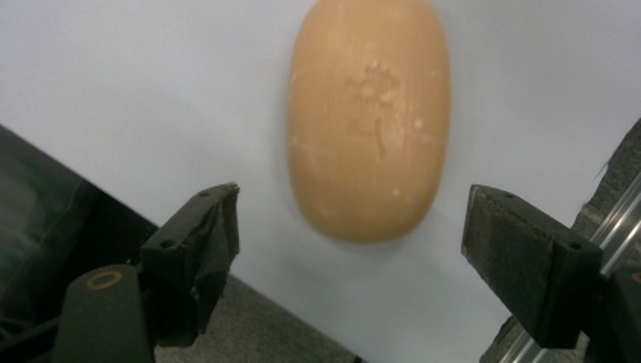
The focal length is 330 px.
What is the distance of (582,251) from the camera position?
2.43 inches

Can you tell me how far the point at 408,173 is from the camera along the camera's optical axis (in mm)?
113

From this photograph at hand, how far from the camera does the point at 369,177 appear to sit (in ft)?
0.373

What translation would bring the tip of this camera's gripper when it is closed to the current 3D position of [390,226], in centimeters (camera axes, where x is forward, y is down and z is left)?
(0.7, 1.0, -1.7)

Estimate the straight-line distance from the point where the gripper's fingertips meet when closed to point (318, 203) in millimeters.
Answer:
13

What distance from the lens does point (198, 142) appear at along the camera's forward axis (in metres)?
0.141

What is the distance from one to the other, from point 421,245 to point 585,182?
0.075 m

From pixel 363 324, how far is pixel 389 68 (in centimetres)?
11.4

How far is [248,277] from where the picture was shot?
0.500 feet

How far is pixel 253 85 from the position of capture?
5.34 inches

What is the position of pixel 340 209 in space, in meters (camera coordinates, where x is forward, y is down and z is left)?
(0.118, 0.010, -0.008)

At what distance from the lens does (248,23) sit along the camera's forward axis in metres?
0.131

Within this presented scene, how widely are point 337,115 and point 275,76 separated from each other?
0.129 feet

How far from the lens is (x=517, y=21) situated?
0.127 metres

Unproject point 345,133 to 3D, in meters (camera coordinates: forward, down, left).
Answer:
(0.112, -0.016, -0.009)

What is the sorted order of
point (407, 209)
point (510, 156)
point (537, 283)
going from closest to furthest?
point (537, 283)
point (407, 209)
point (510, 156)

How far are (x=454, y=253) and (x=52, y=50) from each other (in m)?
0.192

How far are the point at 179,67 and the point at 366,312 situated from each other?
13.6 centimetres

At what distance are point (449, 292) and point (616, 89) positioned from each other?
10.7 cm

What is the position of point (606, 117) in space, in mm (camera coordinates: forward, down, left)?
(132, -26, -117)

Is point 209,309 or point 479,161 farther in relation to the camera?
point 479,161

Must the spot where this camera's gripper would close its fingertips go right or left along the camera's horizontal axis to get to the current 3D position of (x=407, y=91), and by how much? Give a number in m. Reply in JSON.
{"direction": "right", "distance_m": 0.020}

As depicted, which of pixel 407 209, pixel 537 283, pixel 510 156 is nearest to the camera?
pixel 537 283

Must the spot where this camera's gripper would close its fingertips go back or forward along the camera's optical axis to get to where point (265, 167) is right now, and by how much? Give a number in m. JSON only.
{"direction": "forward", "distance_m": 0.030}

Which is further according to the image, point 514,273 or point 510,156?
point 510,156

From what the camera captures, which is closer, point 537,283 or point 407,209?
point 537,283

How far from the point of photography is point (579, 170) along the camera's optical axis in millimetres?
138
